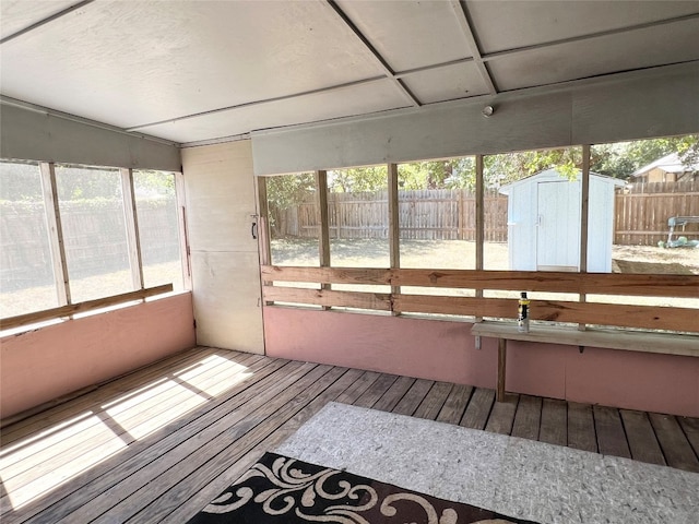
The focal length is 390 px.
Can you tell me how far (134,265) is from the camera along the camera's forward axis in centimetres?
401

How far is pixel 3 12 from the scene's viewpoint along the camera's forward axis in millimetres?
1712

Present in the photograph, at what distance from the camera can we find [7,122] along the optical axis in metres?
2.91

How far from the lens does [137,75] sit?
2438mm

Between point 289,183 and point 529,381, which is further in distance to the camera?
point 289,183

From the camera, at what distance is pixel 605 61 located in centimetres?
238

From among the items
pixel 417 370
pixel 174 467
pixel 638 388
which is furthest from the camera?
pixel 417 370

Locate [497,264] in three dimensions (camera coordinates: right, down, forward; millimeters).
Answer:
(1220, 23, 3176)

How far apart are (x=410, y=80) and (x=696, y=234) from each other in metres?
2.17

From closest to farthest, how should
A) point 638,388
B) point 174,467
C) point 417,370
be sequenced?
point 174,467
point 638,388
point 417,370

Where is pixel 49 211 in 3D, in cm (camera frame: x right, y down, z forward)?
(-254, -43, 327)

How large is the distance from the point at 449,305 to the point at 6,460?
3321 mm

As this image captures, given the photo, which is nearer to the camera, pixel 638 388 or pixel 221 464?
pixel 221 464

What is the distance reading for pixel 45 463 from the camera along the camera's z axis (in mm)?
2449

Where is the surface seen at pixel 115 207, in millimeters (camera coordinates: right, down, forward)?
(-2340, -540, 3848)

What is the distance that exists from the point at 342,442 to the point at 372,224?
6.29ft

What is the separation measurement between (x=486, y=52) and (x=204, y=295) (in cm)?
376

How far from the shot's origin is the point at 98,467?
238 cm

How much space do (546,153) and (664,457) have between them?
214 cm

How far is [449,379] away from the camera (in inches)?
133

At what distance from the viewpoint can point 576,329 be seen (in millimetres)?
2992

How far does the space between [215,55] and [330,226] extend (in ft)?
6.44

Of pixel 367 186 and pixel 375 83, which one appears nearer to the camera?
pixel 375 83
